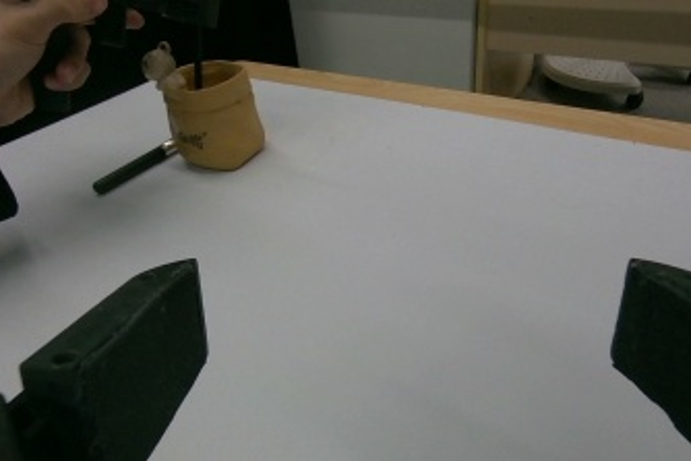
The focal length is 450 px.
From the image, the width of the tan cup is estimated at 3.0 inches.
